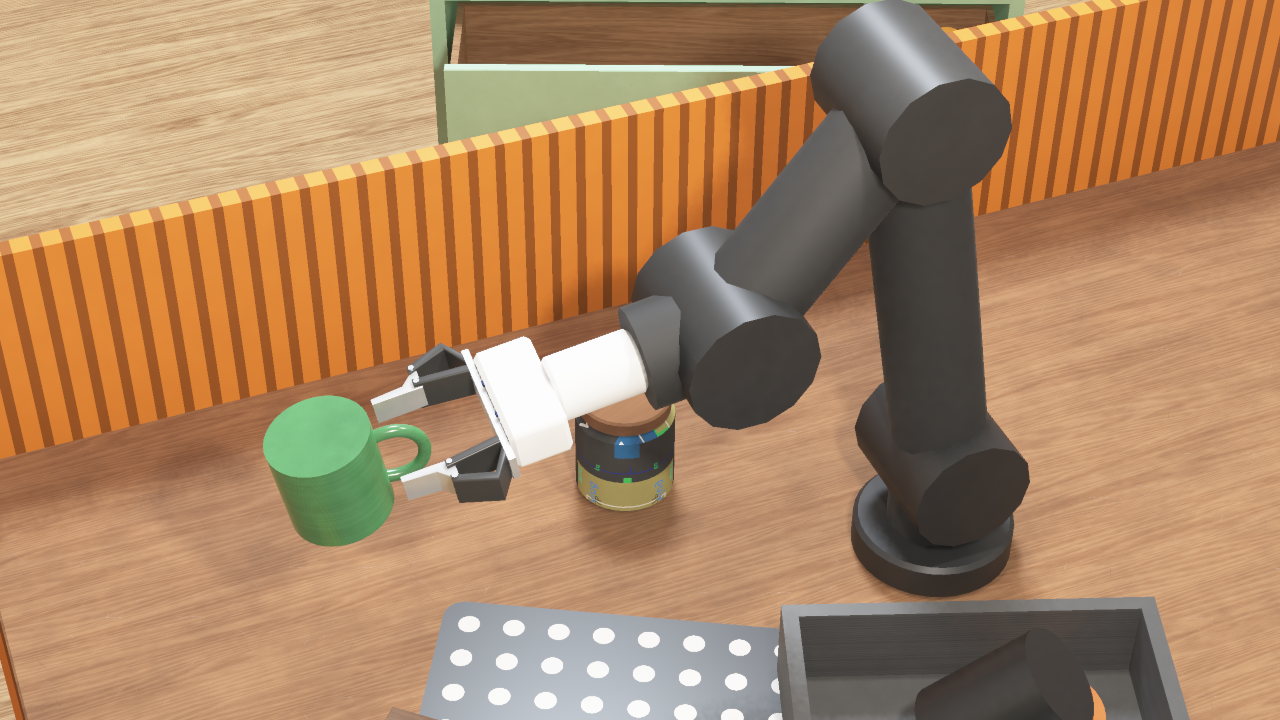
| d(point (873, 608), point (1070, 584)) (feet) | 0.7 |
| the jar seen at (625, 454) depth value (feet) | 6.3 |
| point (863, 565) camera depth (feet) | 6.3 |
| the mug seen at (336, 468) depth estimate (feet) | 5.2 |
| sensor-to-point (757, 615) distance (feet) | 6.2 |
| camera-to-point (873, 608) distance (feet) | 5.9 |
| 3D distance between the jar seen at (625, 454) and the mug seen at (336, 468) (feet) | 1.3 |
